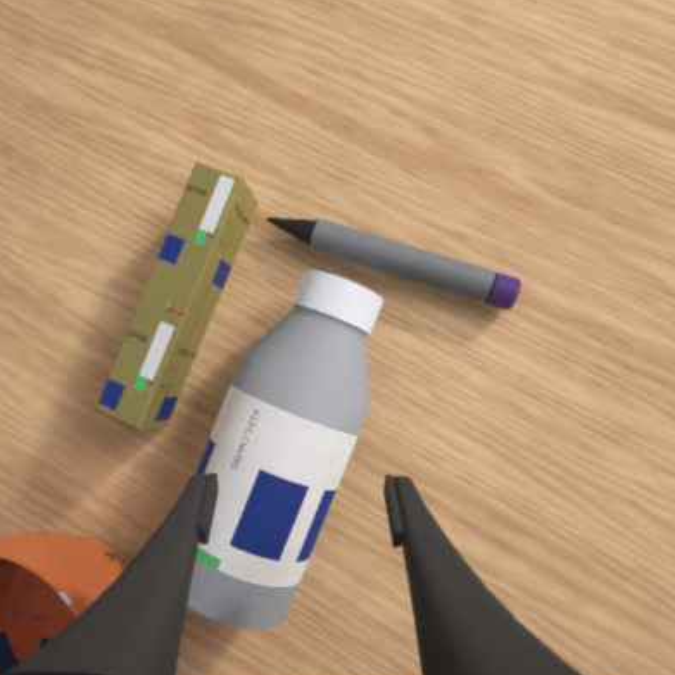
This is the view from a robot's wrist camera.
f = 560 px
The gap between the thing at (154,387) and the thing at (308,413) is 25 millimeters.
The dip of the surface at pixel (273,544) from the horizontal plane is 31 deg.
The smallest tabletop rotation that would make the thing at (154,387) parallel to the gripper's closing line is 68 deg.
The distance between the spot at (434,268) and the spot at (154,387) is 112 millimeters.
